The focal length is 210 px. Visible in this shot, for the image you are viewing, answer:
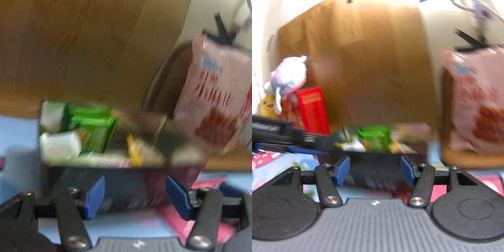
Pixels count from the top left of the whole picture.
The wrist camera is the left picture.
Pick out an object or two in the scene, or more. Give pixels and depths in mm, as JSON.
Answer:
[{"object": "wood floor", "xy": [66, 22], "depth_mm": 309}, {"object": "play mat", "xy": [21, 131], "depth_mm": 313}]

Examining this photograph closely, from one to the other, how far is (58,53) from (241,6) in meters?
0.422

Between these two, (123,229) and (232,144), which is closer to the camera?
(123,229)

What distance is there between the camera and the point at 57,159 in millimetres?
175

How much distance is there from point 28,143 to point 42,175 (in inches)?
5.54

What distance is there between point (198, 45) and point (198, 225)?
14.98 inches

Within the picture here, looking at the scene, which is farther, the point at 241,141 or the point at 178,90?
the point at 241,141

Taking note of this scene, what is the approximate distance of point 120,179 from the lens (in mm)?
208

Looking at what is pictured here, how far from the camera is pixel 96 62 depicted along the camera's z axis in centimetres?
37.4

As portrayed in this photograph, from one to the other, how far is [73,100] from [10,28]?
18.9 centimetres

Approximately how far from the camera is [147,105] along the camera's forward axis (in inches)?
18.54

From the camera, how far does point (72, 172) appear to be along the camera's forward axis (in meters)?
0.180

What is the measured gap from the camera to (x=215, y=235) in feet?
0.197

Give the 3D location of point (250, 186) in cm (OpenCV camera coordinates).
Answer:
(28.1, 13.6, 39.9)

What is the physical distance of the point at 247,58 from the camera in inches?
15.45

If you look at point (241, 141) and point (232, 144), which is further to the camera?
point (241, 141)

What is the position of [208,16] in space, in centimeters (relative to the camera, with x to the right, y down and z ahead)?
(17.8, -24.2, 38.7)

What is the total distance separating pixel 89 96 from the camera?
418mm
